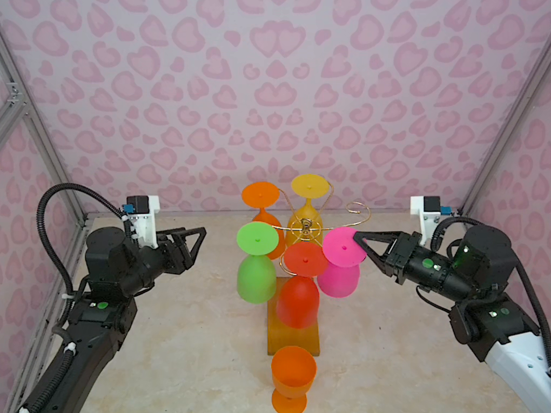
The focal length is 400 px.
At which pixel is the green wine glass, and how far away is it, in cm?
(255, 270), 77.1 cm
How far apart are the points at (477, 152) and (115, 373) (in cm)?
109.2
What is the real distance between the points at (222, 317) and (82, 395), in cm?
52.1
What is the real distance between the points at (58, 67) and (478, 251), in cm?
93.0
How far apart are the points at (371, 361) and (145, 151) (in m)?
0.789
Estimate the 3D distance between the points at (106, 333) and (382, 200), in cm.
94.9
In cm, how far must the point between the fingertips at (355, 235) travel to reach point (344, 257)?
4.7
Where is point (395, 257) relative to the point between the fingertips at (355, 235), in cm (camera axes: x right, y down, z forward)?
4.1, 3.6, -8.0
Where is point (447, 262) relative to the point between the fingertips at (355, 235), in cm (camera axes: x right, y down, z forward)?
12.0, 4.4, -8.0
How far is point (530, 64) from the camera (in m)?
0.923
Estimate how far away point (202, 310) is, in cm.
101.8
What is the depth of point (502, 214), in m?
1.108
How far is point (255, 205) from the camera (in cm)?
81.8
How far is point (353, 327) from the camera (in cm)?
98.4
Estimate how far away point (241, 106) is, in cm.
100.2
